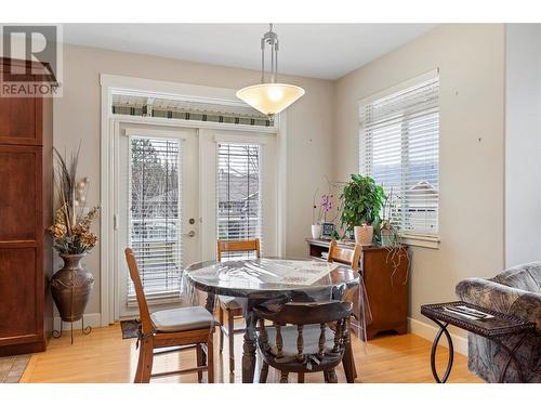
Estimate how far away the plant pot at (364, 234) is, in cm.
353.1
